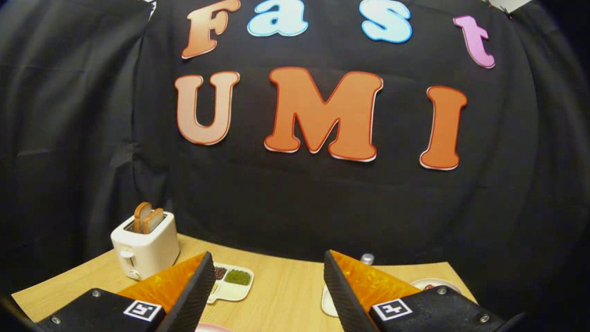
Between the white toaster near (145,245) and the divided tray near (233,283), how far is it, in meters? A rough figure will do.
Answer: 0.26
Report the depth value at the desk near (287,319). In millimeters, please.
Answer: 423
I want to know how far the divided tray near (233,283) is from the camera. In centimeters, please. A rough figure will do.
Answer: 53
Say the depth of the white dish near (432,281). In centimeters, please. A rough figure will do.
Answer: 50
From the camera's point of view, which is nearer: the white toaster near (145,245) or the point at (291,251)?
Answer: white toaster near (145,245)
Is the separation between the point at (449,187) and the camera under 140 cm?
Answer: yep
